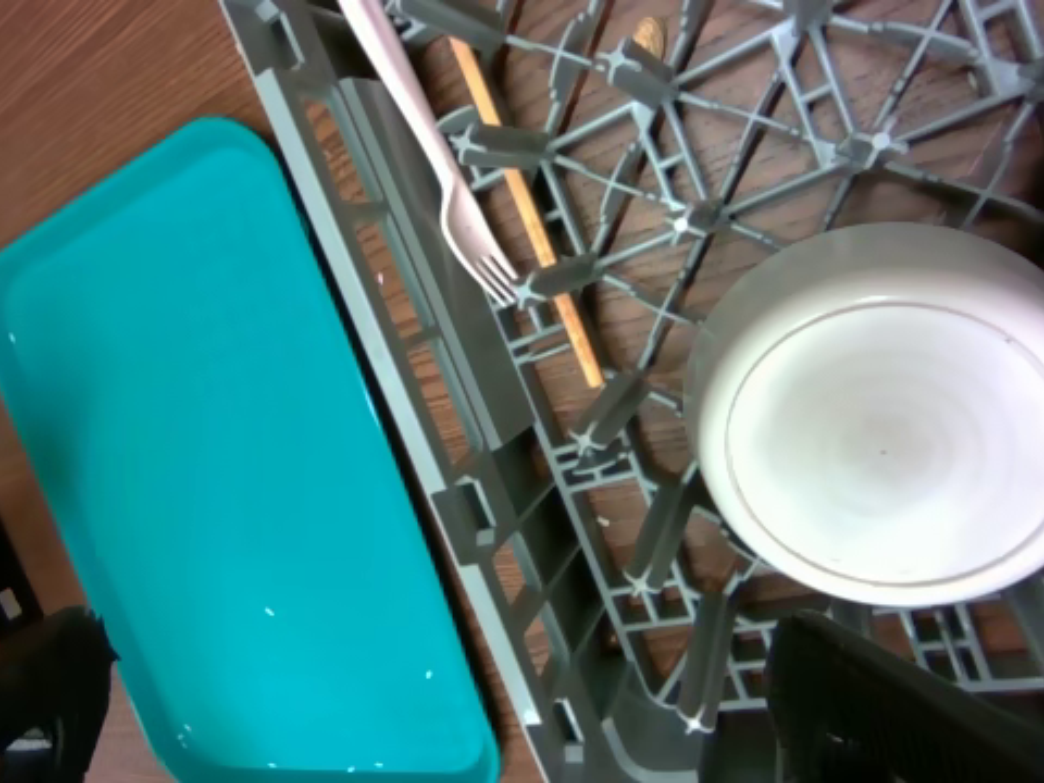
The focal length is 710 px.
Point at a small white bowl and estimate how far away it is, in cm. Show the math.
Pixel: (890, 414)
Edge pixels: (872, 225), (926, 606)
Apparent span = sqrt((926 - 872)^2 + (606 - 225)^2) = 385 px
Real span ≈ 10.9 cm
Distance = focal length * real span / apparent span = 710 * 10.9 / 385 = 20.1 cm
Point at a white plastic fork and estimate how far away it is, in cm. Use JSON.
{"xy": [433, 151], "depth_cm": 29.2}
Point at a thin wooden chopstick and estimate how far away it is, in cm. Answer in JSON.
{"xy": [538, 240], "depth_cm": 28.7}
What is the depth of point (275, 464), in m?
0.42
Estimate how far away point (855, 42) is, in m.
0.24
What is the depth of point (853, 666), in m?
0.08
